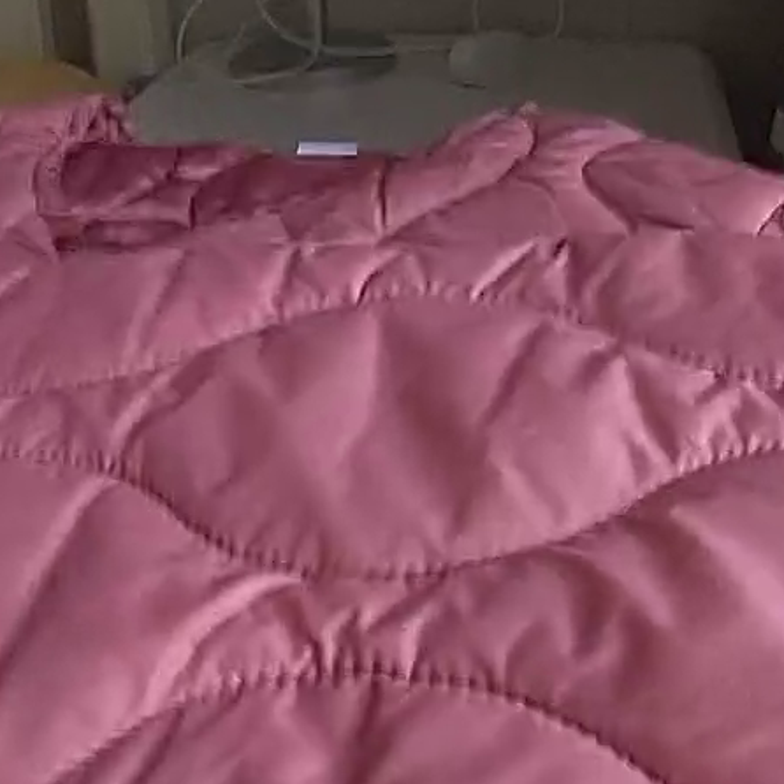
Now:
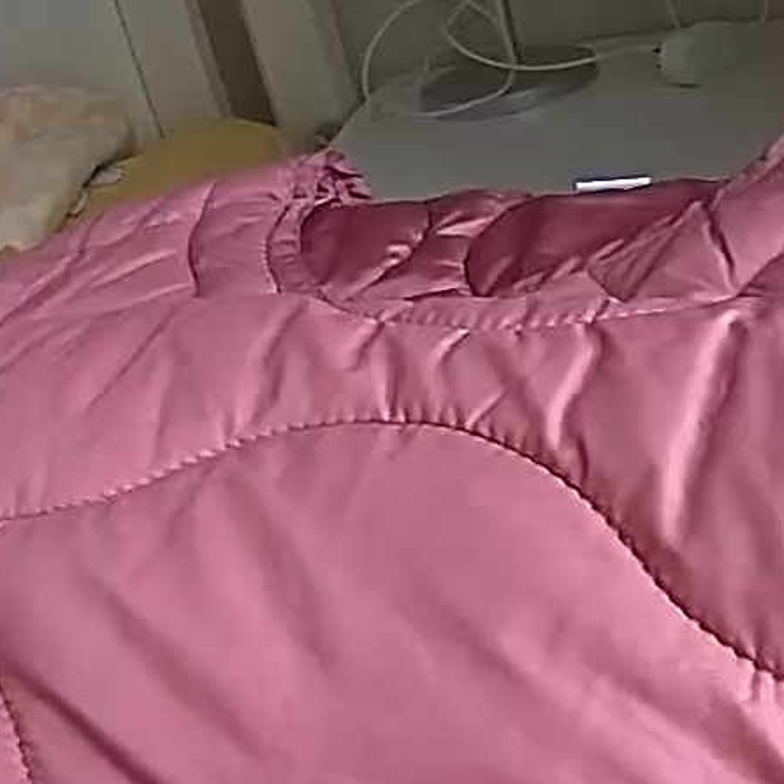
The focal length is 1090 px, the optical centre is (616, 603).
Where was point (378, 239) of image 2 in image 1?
[130, 174]
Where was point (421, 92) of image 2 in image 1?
[229, 59]
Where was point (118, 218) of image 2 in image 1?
out of view
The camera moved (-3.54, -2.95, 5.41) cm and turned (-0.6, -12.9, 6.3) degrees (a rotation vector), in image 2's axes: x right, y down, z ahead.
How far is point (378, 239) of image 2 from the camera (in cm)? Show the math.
Same point in image 1: (130, 174)
Lens distortion: too large to triangulate
Depth ≈ 28.5 cm
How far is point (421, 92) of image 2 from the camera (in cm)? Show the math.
Same point in image 1: (229, 59)
Lens distortion: too large to triangulate
Depth ≈ 86.1 cm
